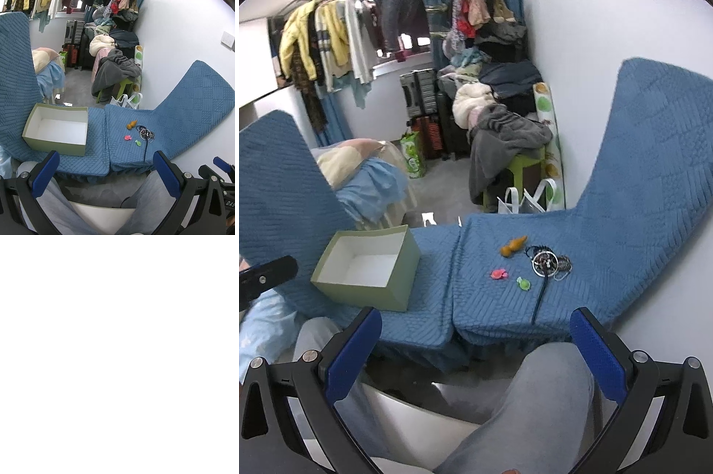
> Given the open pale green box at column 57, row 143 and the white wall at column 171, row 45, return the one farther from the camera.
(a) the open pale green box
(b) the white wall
b
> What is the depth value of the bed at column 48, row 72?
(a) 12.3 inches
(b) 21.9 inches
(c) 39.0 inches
b
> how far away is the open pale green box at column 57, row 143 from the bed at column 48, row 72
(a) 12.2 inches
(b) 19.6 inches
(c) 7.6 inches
b
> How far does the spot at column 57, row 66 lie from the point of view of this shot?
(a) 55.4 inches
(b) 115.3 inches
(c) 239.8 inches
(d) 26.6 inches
d
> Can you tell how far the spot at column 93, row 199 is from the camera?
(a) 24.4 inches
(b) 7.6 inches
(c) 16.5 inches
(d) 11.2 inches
a
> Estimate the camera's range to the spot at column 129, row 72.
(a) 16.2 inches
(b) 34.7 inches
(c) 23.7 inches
b
